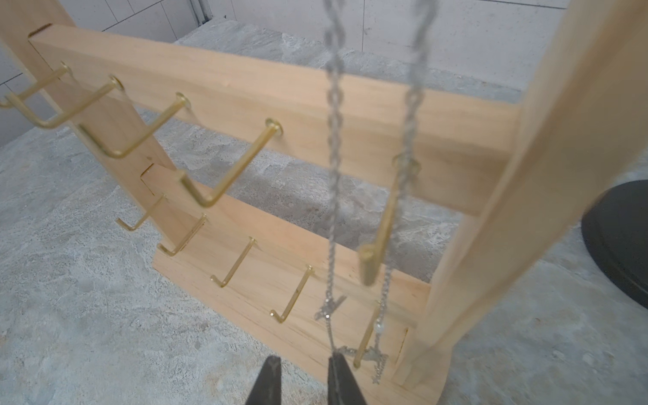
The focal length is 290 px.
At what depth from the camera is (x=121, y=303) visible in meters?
0.247

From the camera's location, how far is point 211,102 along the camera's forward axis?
9.3cm

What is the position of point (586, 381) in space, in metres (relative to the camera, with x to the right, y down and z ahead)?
(0.165, 0.105, 0.196)

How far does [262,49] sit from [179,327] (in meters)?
0.435

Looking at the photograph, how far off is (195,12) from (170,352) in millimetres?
676

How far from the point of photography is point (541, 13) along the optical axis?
335 millimetres

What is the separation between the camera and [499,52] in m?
0.378

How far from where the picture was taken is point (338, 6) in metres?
0.460

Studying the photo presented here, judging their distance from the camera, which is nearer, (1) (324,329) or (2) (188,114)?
(2) (188,114)

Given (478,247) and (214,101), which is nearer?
(478,247)

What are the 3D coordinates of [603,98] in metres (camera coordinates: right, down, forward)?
(0.035, -0.012, 0.039)

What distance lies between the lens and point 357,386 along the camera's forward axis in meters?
0.079

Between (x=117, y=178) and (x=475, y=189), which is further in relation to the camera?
(x=117, y=178)

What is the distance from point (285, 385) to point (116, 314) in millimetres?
165

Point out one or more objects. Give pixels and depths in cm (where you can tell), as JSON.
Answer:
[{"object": "gold hooks", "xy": [234, 170], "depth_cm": 8.3}, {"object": "bottom bar", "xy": [282, 232], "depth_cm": 16.1}, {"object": "necklace", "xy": [333, 196]}]

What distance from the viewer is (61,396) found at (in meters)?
0.207

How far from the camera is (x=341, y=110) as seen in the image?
7.2 centimetres

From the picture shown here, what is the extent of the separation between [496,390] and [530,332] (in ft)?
0.155
